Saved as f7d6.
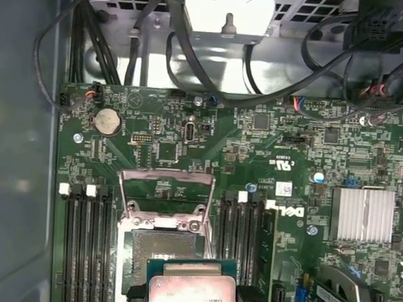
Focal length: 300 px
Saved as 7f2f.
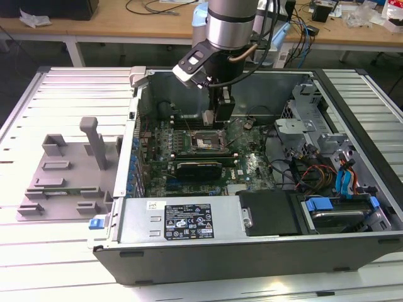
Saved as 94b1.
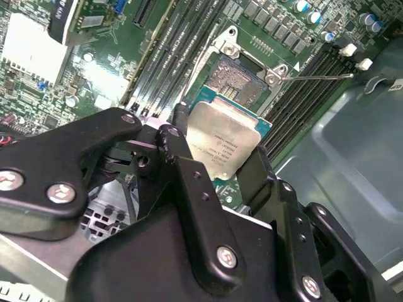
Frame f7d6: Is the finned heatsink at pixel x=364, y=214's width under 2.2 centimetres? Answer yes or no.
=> no
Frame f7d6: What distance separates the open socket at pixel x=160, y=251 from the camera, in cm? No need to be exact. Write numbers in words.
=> twenty-four centimetres
